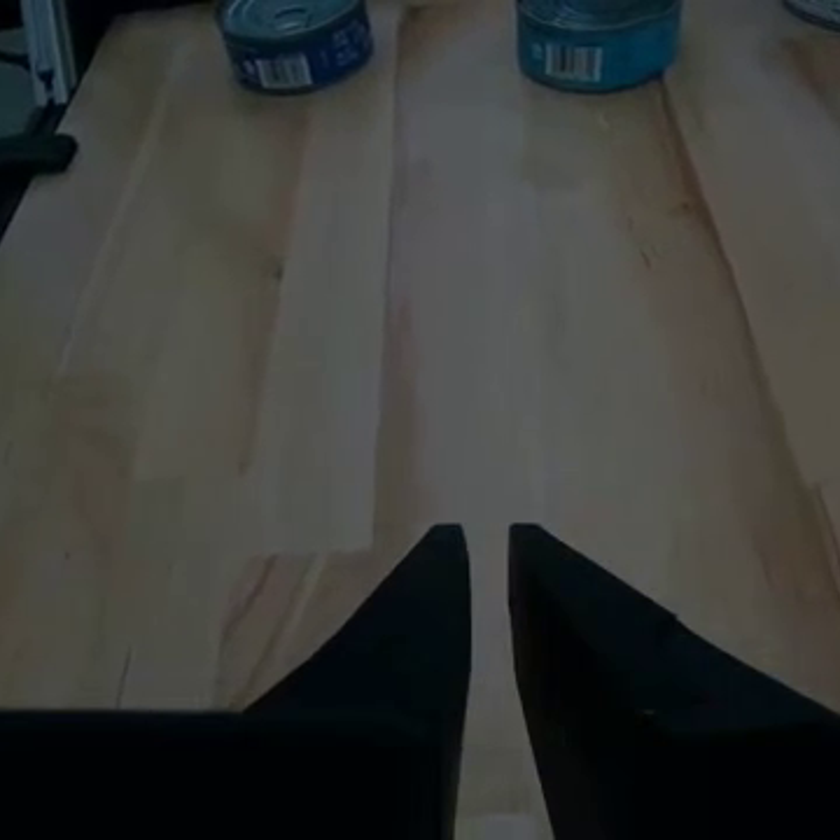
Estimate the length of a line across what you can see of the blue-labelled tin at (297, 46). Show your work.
Actual size ≈ 8.0 cm
Edge pixels: (227, 46), (372, 46)
Size in pixels = 372 - 227 = 145 px
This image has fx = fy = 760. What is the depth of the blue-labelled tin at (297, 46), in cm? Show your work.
Depth = focal length * actual size / size in pixels = 760 * 8.0 / 145 = 41.9 cm
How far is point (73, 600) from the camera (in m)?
0.248
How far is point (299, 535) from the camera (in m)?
0.253
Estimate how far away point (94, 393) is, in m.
0.304
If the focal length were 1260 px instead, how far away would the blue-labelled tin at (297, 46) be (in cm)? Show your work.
Depth = focal length * actual size / size in pixels = 1260 * 8.0 / 145 = 69.5 cm
